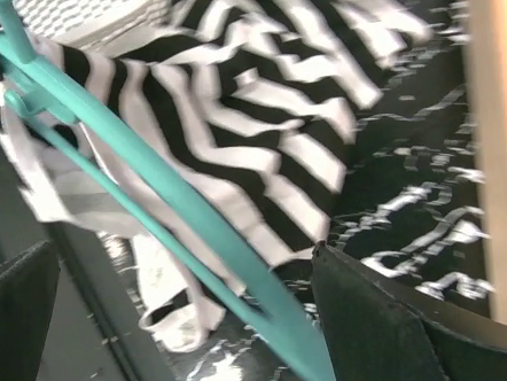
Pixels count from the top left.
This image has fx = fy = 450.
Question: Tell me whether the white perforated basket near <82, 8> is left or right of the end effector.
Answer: left

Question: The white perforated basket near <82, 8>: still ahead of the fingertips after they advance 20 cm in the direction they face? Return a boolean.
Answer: true

